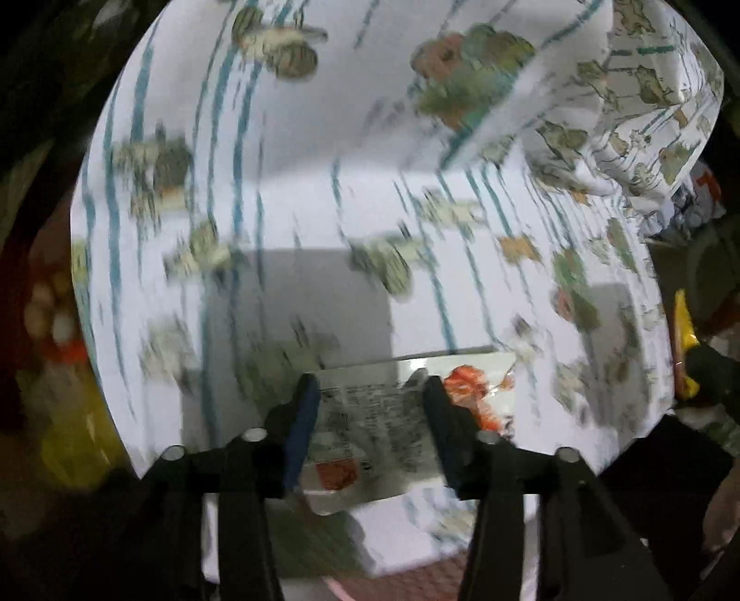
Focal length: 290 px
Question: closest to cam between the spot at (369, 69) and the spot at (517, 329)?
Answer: the spot at (369, 69)

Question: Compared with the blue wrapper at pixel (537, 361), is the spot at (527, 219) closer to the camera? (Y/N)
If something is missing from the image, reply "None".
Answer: None

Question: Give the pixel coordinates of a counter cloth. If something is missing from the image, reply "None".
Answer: (286, 153)

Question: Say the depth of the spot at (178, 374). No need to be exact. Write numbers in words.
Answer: twelve centimetres

